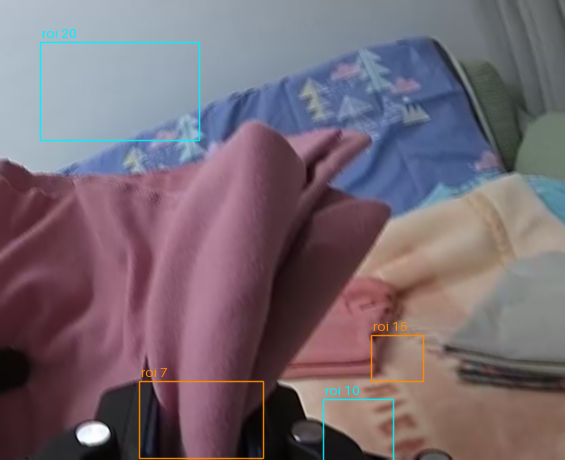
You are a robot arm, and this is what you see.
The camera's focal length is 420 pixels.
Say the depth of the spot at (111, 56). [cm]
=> Roughly 129.9 cm.
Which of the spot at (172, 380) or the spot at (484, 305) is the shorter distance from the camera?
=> The nearer one is the spot at (172, 380).
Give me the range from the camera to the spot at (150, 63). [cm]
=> Roughly 131.0 cm.
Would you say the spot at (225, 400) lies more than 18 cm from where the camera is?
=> no
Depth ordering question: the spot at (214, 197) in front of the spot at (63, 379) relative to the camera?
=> yes
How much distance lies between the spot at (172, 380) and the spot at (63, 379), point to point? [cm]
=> About 9.4 cm.
